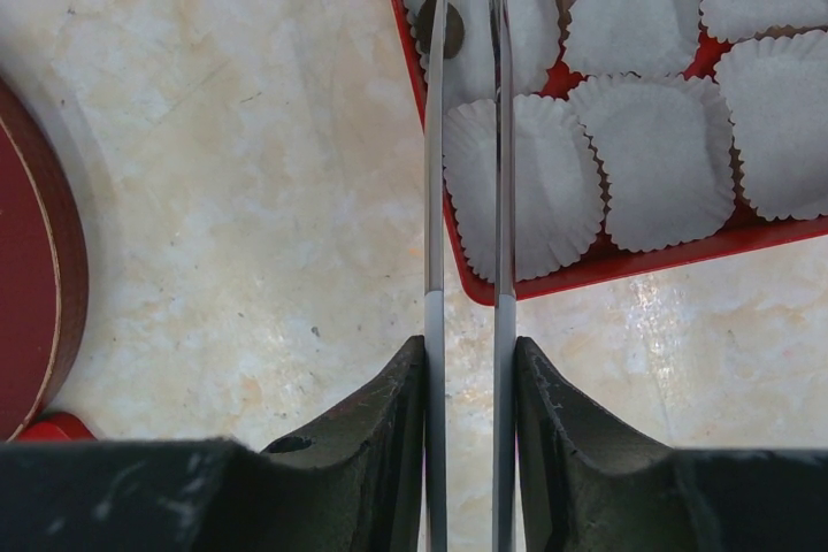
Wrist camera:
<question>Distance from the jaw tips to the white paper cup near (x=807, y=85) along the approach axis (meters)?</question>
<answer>about 0.138 meters</answer>
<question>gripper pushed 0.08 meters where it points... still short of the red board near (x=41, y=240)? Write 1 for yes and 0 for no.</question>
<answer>1</answer>
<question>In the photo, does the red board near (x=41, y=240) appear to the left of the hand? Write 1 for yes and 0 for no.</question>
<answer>1</answer>
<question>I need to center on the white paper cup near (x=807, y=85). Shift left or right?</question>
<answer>right</answer>
